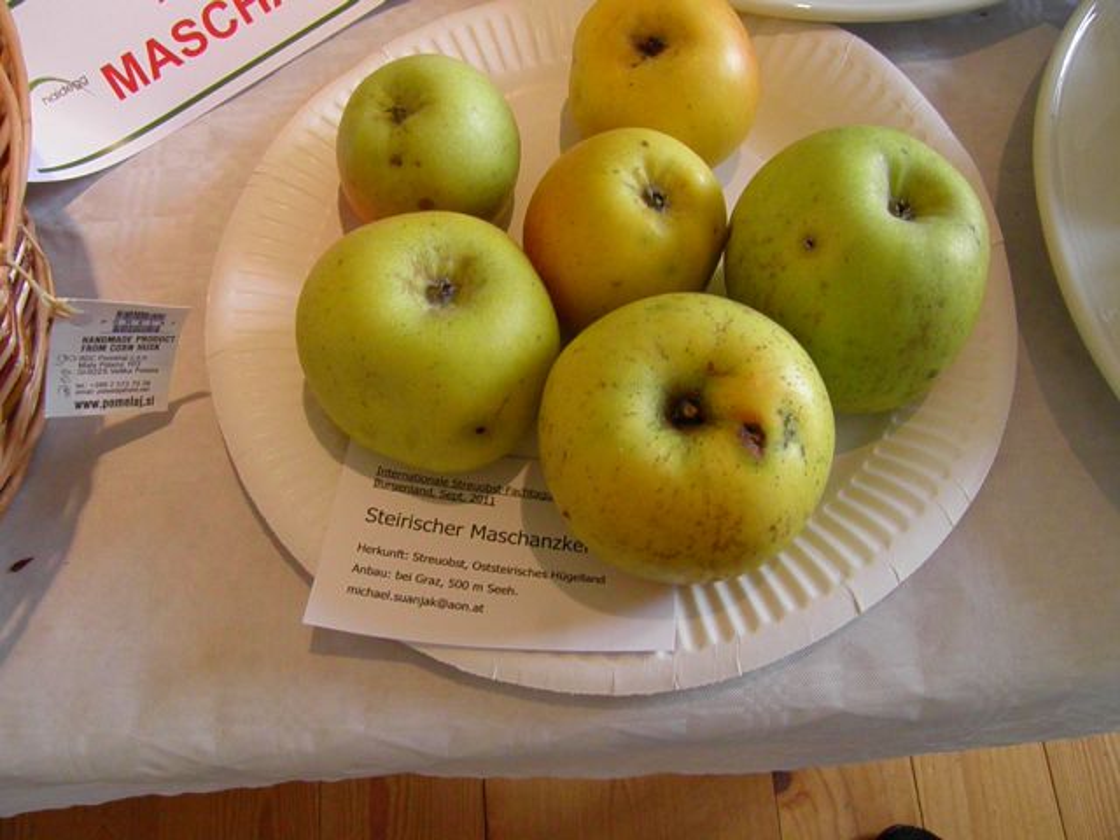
the point at (527, 324) camera depth: 0.33 metres
lens-to-apple seen at (685, 436) distance: 0.30 metres
the small white business card seen at (111, 357) depth (from camera): 0.35 metres
extra camera distance the point at (128, 142) compared to the point at (685, 646): 0.09 metres
depth of the white information card seen at (473, 564): 0.34 metres
the white information card seen at (473, 564)–the point at (128, 142) distance: 0.20 metres
the point at (629, 184) distance from lens: 0.34 metres
